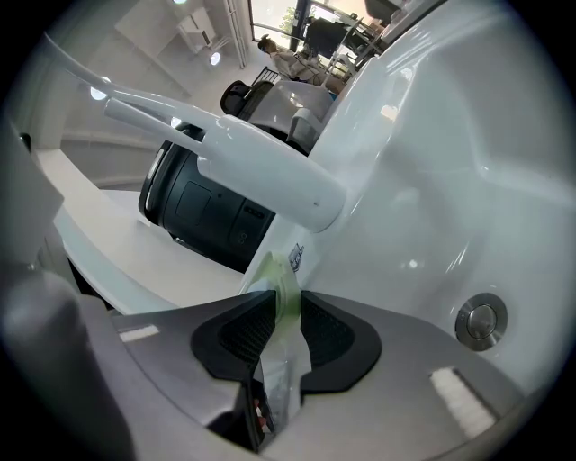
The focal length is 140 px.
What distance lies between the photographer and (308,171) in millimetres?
92

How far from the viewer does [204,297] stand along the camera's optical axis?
336 millimetres

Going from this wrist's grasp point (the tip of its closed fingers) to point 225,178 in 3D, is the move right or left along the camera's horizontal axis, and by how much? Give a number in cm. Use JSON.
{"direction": "left", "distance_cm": 4.2}

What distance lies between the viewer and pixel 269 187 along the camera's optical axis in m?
0.096

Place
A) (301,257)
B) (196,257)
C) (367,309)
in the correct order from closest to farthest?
(367,309) → (301,257) → (196,257)

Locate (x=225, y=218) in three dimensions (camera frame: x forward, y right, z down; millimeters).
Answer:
(512, -252, -32)

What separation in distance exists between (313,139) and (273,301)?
0.752 meters

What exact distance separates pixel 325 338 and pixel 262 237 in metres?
0.497

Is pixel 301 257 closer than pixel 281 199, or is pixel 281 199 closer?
pixel 281 199

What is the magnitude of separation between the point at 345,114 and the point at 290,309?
0.216 meters

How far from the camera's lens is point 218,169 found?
0.092 metres

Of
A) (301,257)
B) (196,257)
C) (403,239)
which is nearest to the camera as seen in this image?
(403,239)

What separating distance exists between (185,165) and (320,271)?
64.2 cm

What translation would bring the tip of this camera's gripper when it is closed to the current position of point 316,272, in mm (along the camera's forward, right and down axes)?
(2, 29, -15)

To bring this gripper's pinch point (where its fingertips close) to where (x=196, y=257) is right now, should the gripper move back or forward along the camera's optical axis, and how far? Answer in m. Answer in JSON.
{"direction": "forward", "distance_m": 0.349}

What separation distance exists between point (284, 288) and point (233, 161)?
0.345ft

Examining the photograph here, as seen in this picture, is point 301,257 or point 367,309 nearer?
point 367,309

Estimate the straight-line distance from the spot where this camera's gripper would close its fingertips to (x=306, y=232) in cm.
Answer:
5.9

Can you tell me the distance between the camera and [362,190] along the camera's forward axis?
90 mm

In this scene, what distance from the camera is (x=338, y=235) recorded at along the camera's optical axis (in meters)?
0.100

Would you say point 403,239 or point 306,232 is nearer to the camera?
point 403,239

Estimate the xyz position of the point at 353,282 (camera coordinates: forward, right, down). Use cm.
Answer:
(10.4, 5.4, 4.7)

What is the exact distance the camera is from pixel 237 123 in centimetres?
8.0

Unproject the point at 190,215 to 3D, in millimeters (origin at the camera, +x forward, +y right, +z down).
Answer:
(485, -402, -44)

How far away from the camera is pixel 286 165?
90 millimetres

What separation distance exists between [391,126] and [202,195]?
1.927ft

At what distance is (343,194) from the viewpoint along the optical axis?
98 millimetres
